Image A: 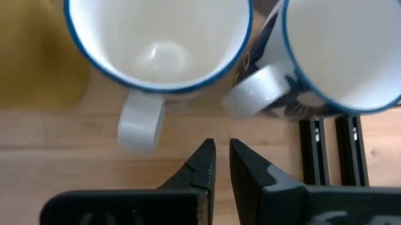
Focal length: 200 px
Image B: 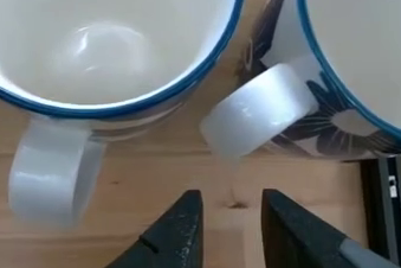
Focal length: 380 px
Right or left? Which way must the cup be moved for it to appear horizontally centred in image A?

left

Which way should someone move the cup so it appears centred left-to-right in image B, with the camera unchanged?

right

